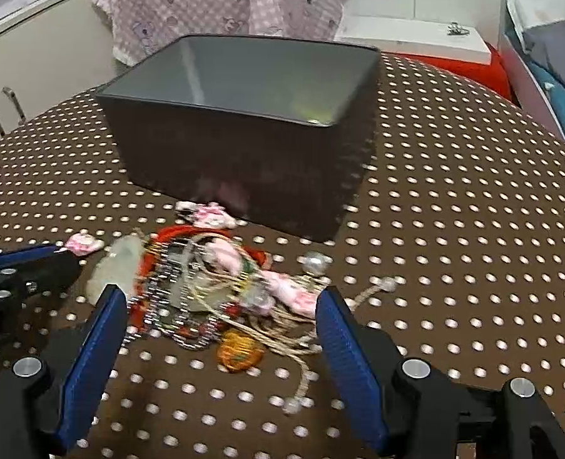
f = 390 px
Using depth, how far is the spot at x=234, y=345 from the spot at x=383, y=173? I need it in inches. about 5.3 in
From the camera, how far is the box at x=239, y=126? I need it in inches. about 6.3 in
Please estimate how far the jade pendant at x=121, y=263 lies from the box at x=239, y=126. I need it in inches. about 3.5 in
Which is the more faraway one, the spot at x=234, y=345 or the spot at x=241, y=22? the spot at x=241, y=22
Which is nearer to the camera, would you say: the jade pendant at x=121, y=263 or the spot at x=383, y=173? the jade pendant at x=121, y=263
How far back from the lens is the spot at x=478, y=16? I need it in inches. about 48.2 in
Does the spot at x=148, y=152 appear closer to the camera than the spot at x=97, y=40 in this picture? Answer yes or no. yes
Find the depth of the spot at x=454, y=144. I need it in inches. about 9.4 in
